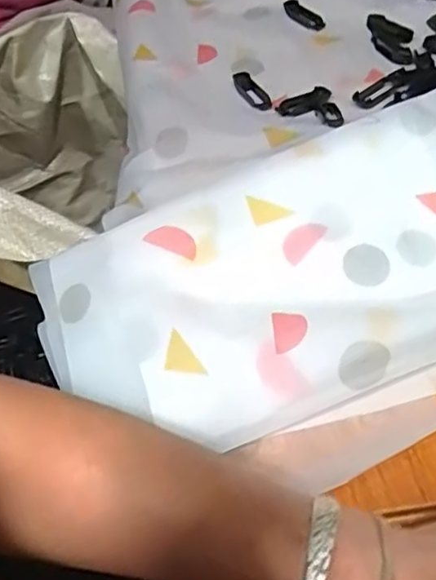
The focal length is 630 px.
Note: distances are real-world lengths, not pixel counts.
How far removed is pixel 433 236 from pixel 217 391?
0.189 meters

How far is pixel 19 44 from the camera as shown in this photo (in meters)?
0.737

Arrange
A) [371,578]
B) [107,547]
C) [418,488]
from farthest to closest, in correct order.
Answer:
1. [418,488]
2. [107,547]
3. [371,578]

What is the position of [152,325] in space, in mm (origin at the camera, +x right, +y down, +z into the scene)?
(-42, 22, 405)

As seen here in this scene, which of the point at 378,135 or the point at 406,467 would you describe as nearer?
the point at 406,467

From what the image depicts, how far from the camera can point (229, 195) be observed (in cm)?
45.5

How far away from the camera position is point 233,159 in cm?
50.2

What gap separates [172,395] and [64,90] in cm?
56.4

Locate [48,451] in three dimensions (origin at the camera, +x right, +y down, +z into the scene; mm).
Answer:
(-77, 73, 289)

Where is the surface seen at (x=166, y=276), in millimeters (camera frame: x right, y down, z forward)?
(-35, -10, 424)

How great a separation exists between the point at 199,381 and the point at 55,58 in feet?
1.819

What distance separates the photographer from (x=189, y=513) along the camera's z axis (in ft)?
0.881

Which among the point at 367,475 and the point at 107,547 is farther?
the point at 367,475

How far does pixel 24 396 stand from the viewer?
0.312 m

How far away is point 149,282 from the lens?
42.1cm

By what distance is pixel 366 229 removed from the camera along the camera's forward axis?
0.439m

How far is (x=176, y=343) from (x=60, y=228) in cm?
30.2

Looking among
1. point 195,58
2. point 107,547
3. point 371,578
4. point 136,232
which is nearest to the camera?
point 371,578

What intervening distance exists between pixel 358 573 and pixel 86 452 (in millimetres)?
125

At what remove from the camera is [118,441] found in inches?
11.80

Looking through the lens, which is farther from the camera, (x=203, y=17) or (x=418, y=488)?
(x=203, y=17)

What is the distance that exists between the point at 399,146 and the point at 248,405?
0.220 meters

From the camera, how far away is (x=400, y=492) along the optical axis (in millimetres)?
357
